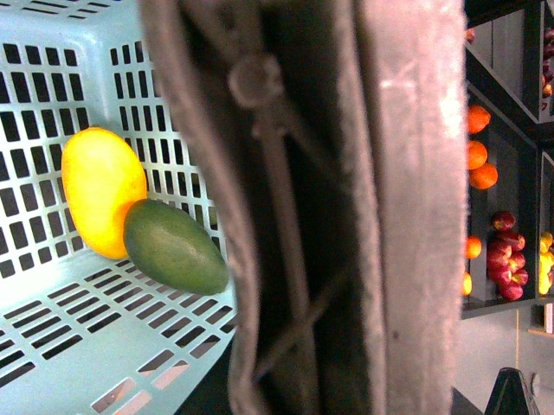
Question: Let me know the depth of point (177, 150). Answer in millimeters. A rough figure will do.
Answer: Around 270 mm.

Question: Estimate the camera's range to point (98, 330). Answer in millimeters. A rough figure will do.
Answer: Around 237 mm.

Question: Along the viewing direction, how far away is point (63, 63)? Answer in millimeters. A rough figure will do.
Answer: Around 265 mm.

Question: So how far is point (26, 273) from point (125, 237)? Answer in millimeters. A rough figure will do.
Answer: Around 92 mm.

